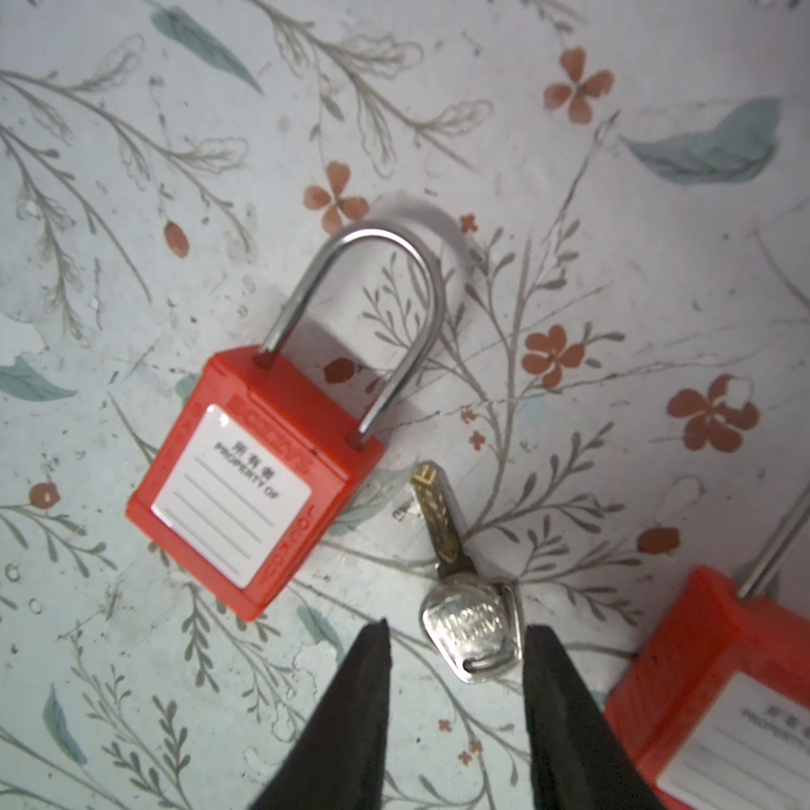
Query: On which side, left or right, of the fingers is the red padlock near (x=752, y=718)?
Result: Easy: right.
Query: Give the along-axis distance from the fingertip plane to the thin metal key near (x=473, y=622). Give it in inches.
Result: About 0.7 inches, forward only.
